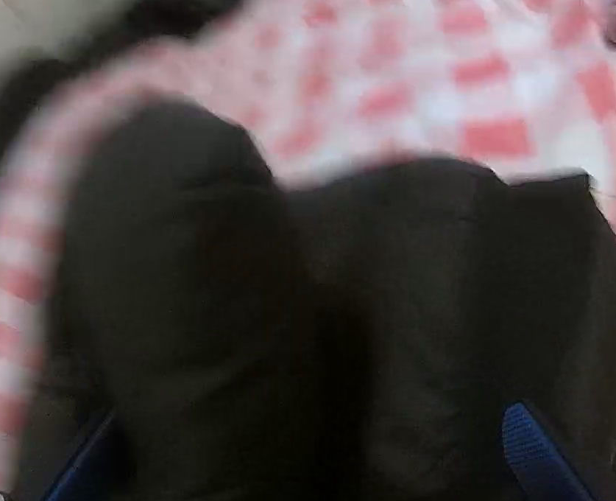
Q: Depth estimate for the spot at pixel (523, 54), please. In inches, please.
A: 14.7 in
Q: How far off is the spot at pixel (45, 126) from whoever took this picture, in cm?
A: 86.6 cm
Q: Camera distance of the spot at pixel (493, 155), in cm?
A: 32.1 cm
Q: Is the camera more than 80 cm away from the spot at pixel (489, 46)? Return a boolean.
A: False
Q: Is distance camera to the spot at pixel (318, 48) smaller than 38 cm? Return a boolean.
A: False
